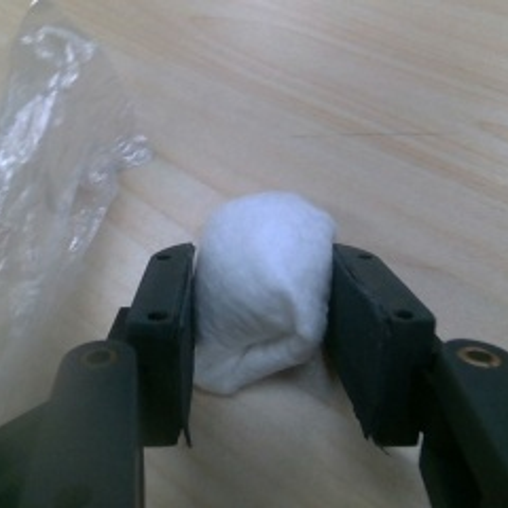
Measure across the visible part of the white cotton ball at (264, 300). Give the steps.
Real size: about 3.8 cm
Edge pixels: (264, 193), (264, 375)
Size in pixels = 375 - 193 = 182 px
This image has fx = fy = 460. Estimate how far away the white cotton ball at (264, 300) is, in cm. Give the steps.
Depth = focal length * real size / size in pixels = 460 * 3.8 / 182 = 9.6 cm
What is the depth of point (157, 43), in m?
0.16
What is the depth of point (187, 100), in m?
0.15
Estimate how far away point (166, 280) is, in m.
0.09
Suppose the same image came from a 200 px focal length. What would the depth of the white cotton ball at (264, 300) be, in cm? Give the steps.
Depth = focal length * real size / size in pixels = 200 * 3.8 / 182 = 4.2 cm
